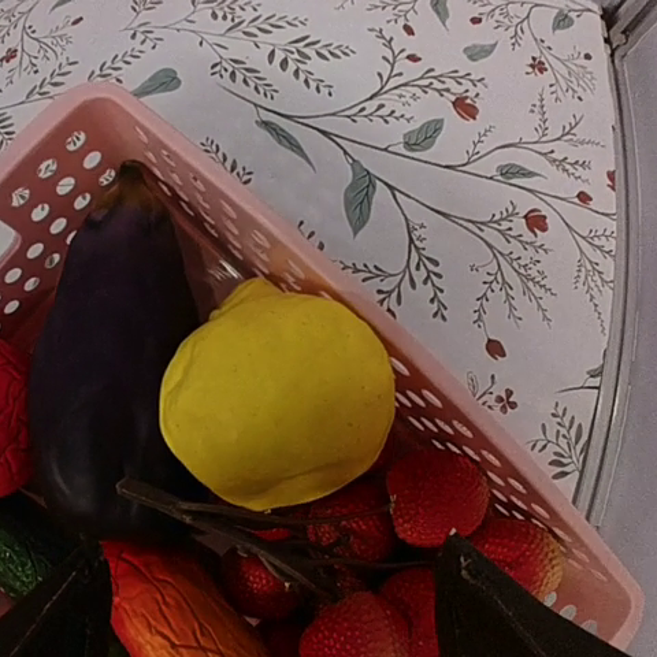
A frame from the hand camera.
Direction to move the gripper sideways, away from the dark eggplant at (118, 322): right.
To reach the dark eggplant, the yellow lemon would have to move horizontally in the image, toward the left.
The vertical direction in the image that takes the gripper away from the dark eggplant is down.
